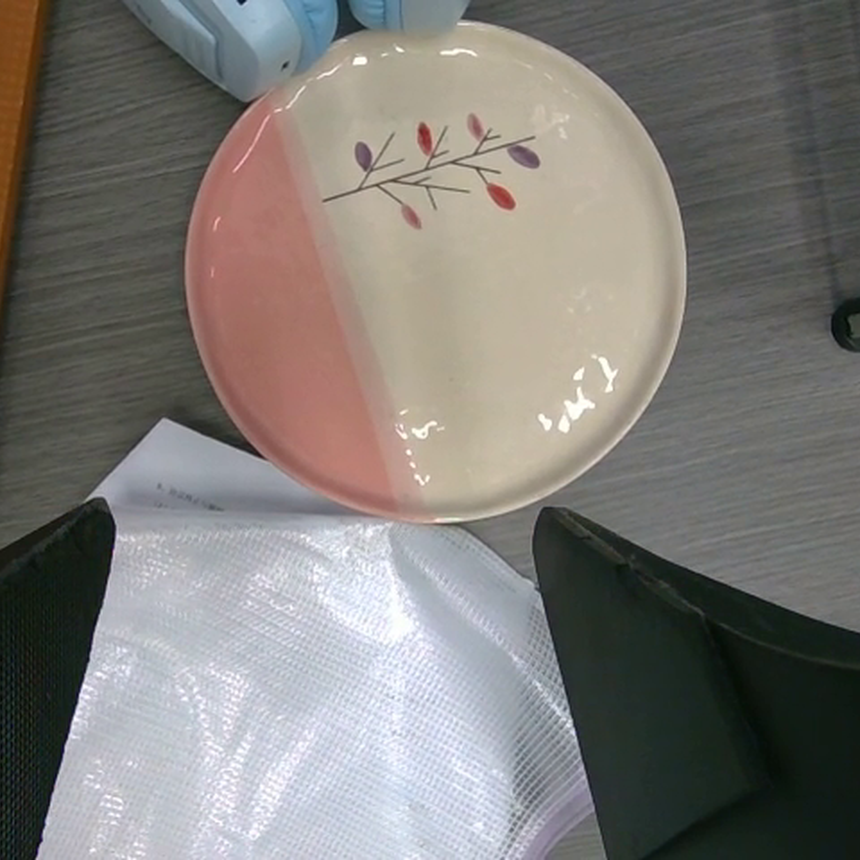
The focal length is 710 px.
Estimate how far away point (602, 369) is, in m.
0.30
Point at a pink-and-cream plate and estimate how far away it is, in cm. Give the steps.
Position in the image: (434, 269)
Opposite edges: (231, 418), (644, 129)
Size in the image = sqrt((644 - 231)^2 + (418 - 129)^2) = 504 px
Real size: about 21.4 cm
Depth = focal length * real size / size in the image = 710 * 21.4 / 504 = 30.1 cm
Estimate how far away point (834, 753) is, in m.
0.06
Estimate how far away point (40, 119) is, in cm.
31.5
